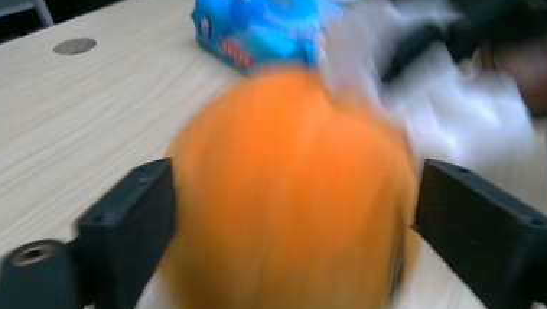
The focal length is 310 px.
What distance separates the blurred fruit near (287, 198) from the camera?
10.0 cm
Tell me if the spot at pixel (234, 68) is beyond 20 cm from the camera. Return a boolean.
True
Which of the spot at pixel (417, 91) or the spot at pixel (390, 270) is the shorter distance from the camera?
The spot at pixel (390, 270)
What's the spatial distance between the blurred fruit near (287, 198) and the spot at pixel (417, 91)?
6.8 cm
What's the depth of the spot at pixel (423, 150) in this frame?
12.2 cm
Work out whether the spot at pixel (162, 126) or the spot at pixel (530, 303) is the more distant one.
The spot at pixel (162, 126)
